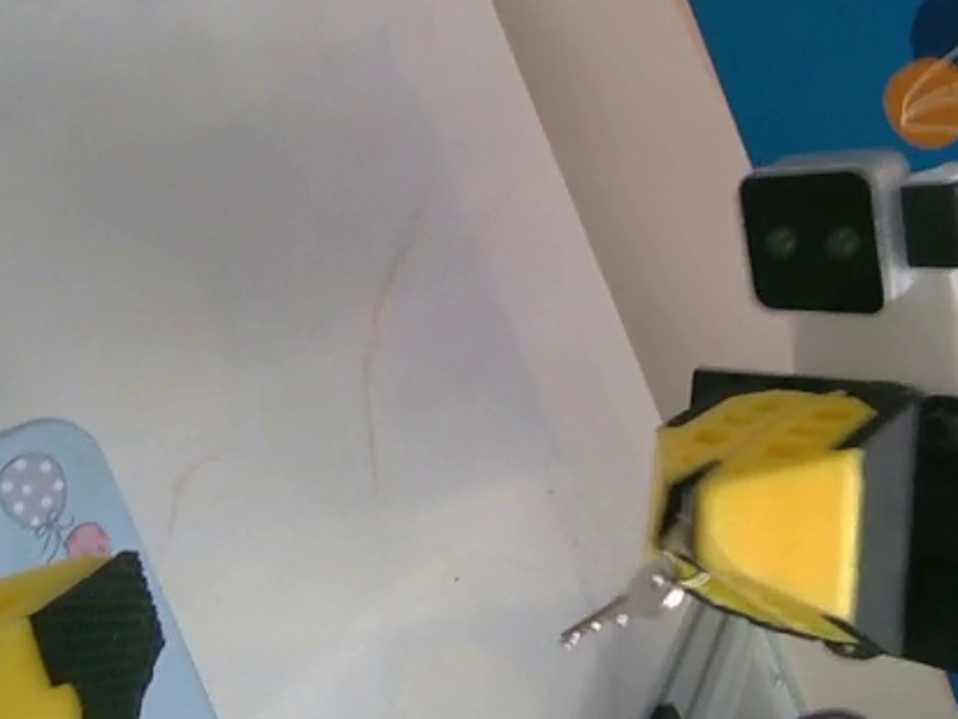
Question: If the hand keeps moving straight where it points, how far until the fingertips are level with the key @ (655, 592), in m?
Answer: 0.078m

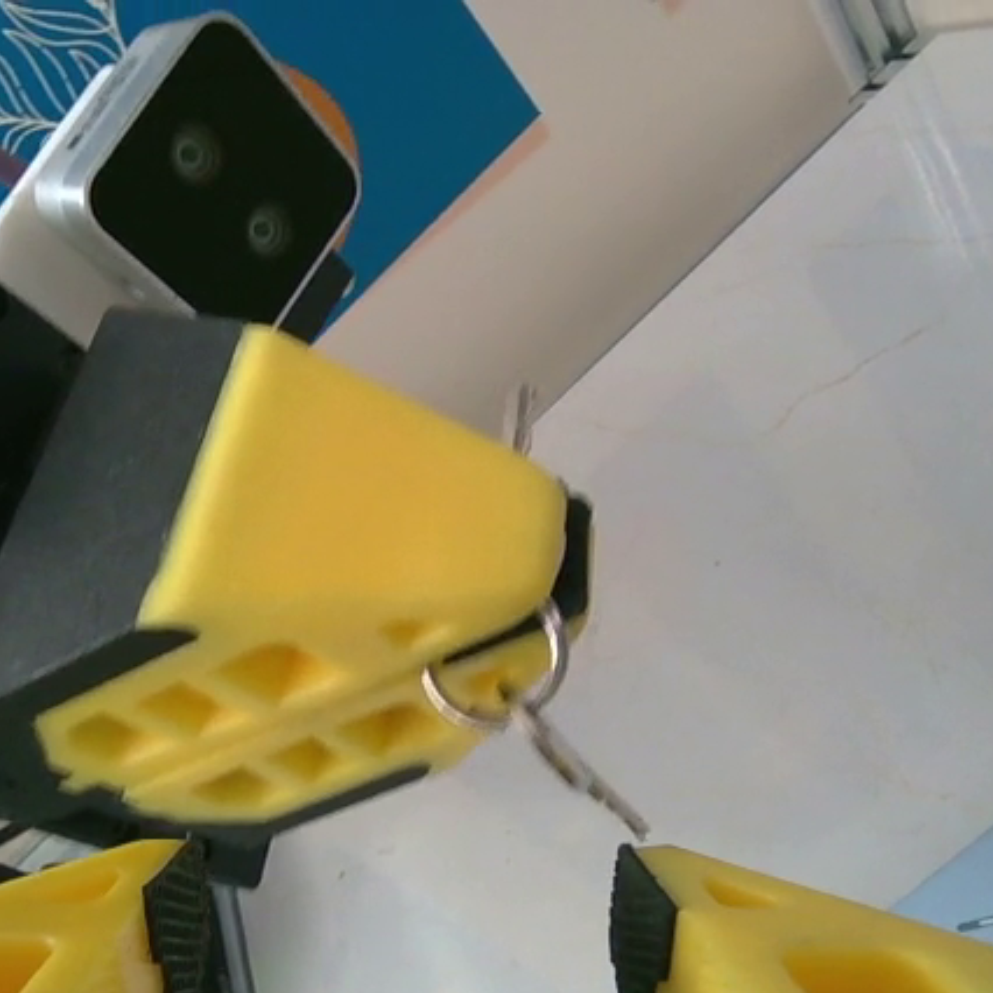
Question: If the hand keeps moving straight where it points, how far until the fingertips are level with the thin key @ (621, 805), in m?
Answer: 0.228m

